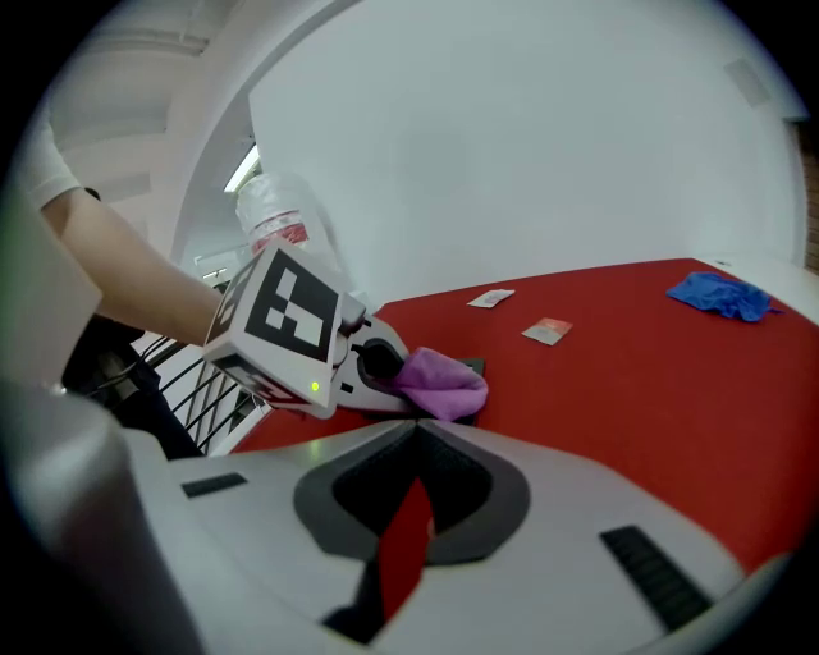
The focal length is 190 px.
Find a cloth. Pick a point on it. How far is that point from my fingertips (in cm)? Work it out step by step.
Where the fingertips would meet: pixel (401, 416), depth ~ 10.7 cm
Cloth: pixel (440, 380), depth ~ 19.0 cm
Forward = object depth - fingertip depth = 19.0 - 10.7 = 8.3 cm
Right of the fingertips ~ 3.5 cm
Down from the fingertips ~ 0.2 cm
Total distance = sqrt(forward**2 + right**2 + down**2) = sqrt(8.3**2 + 3.5**2 + 0.2**2) = 9.0 cm
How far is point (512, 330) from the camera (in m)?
0.326
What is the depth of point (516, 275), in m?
0.555
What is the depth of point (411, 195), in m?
0.540
